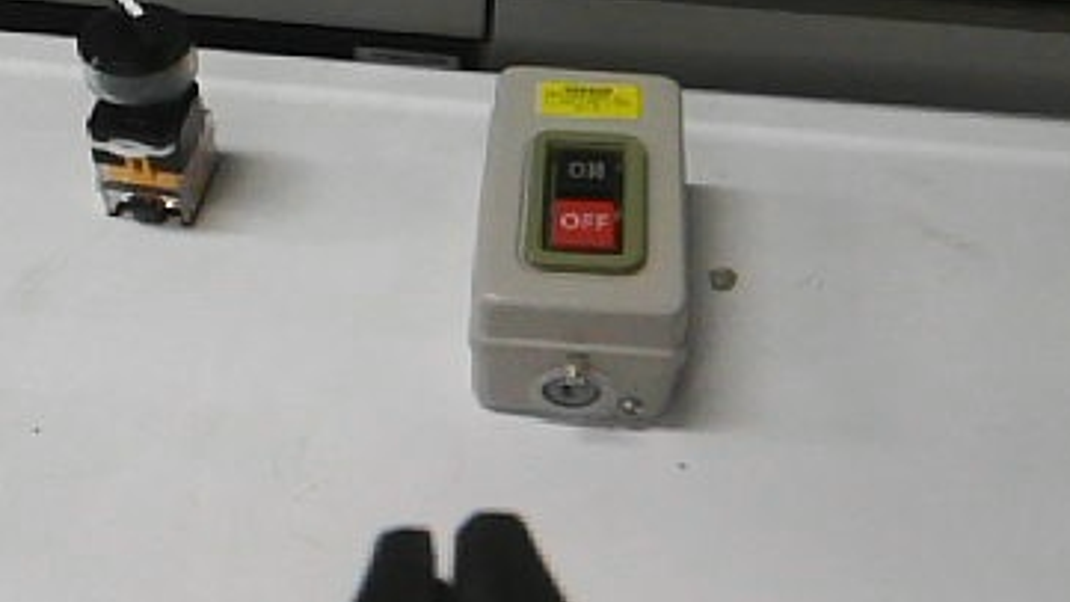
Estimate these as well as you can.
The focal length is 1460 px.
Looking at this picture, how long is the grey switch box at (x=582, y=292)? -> 10.7 cm
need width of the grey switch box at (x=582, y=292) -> 5.6 cm
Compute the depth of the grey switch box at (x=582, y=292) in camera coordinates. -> 38.6 cm
